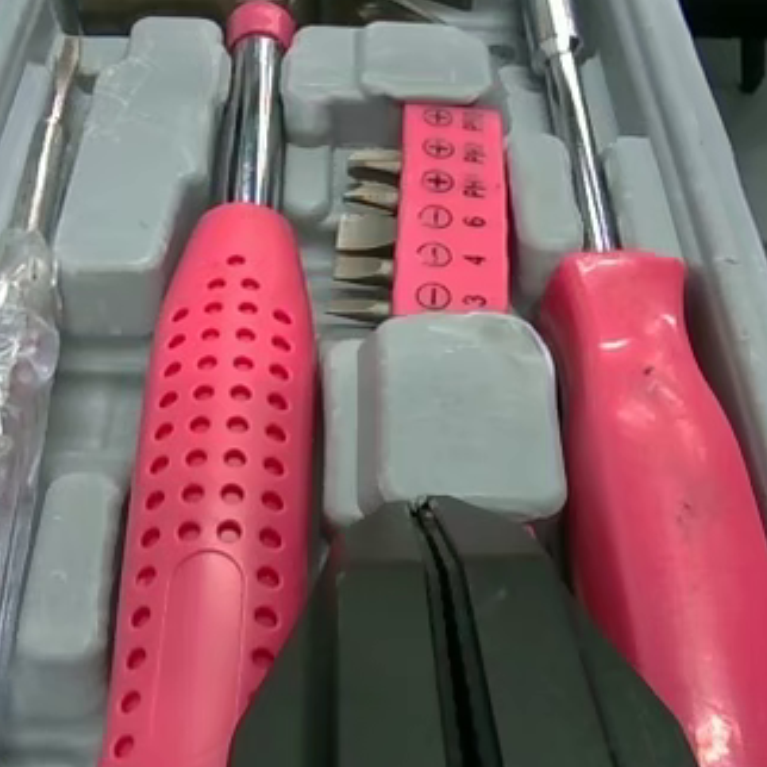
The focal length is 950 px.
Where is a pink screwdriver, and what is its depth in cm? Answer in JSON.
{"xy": [684, 546], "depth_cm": 9.8}
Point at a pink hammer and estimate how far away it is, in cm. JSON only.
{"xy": [210, 475], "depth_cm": 10.1}
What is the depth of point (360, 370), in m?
0.116
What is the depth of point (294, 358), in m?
0.114
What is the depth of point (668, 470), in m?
0.104
